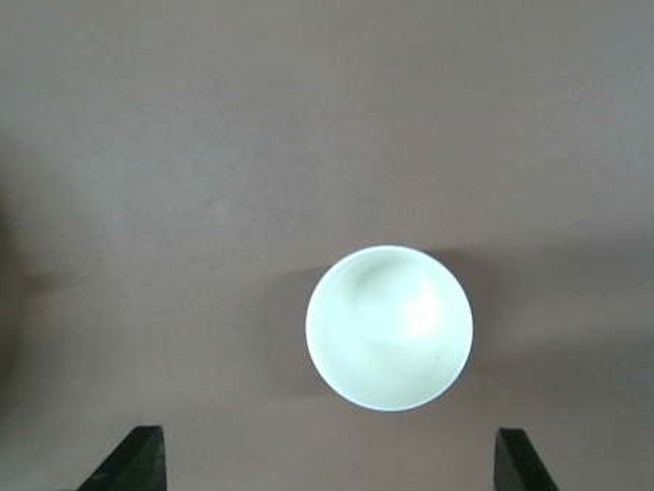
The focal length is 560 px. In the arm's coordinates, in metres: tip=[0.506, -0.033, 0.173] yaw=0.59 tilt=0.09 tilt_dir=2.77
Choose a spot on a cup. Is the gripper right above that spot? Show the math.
Cup: at (389, 328)
Going straight down, the gripper lands at: (363, 347)
Gap right in the picture ≈ 0.017 m
Gap up in the picture ≈ 0.011 m
Picture right, in the arm's axes = (cos(yaw), sin(yaw)) = (cos(0.59), sin(0.59)) = (0.831, 0.556)
Picture up, in the arm's axes = (-sin(yaw), cos(yaw)) = (-0.556, 0.831)
Move = gap right · picture right + gap up · picture up = 0.017 · (0.831, 0.556) + 0.011 · (-0.556, 0.831) = (0.008, 0.019) m
Goal = tip + move = (0.506, -0.033) + (0.008, 0.019) = (0.514, -0.014) m
Distance to move = √(0.008² + 0.019²) = 0.021 m
Lined up (within 0.02 m)? 0.021 ≥ 0.02, so no
